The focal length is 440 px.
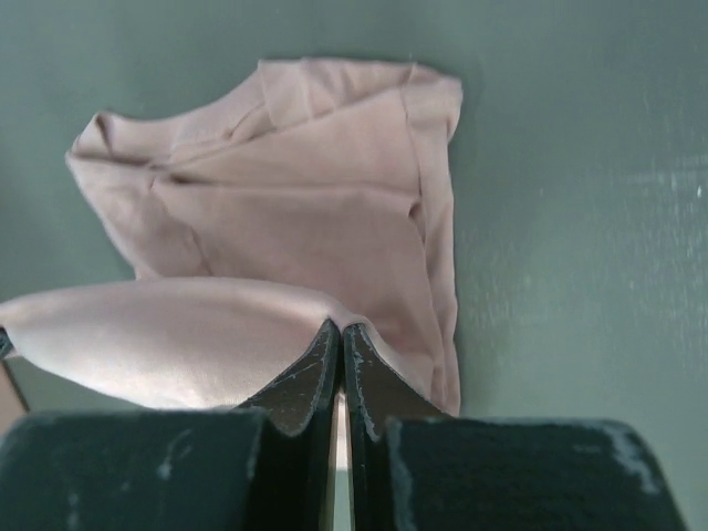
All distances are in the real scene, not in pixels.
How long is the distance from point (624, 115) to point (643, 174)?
0.096 feet

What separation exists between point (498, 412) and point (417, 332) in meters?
0.08

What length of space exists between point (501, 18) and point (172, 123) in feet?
0.69

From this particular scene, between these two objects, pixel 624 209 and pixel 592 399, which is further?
pixel 592 399

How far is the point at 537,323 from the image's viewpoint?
0.24 m

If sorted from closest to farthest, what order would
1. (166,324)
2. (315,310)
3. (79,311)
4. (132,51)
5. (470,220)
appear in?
(315,310), (166,324), (79,311), (470,220), (132,51)

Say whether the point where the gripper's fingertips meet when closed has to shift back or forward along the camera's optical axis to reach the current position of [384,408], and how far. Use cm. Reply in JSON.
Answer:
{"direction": "back", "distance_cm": 7.3}

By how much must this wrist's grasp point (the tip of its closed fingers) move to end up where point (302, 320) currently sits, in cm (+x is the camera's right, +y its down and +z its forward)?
(-1.6, -0.1, 1.6)

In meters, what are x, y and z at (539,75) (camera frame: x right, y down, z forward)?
(0.089, -0.093, 0.206)

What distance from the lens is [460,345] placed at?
0.27 metres

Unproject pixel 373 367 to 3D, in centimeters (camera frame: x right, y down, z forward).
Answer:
(0.4, 2.2, 9.9)

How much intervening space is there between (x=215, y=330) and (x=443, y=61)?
17.1 centimetres

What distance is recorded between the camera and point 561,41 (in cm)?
19.9

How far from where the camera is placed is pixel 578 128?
0.21 m

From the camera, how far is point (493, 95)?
0.709 ft

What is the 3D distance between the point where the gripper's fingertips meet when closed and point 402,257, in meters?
0.11

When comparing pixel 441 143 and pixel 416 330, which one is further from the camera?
pixel 416 330

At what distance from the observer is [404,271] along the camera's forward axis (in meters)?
0.25

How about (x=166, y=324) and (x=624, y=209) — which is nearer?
(x=166, y=324)

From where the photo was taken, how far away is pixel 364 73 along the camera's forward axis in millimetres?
230

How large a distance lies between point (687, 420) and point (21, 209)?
51.3 centimetres

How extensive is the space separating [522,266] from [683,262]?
2.91 inches

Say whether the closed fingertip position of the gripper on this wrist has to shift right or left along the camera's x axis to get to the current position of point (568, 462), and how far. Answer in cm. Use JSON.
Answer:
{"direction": "right", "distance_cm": 1.9}

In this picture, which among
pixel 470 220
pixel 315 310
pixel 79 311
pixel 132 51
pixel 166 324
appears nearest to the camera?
pixel 315 310

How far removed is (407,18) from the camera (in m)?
0.22

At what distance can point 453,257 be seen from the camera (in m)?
0.25

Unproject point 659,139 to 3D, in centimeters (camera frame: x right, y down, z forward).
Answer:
(14.1, -6.0, 19.7)
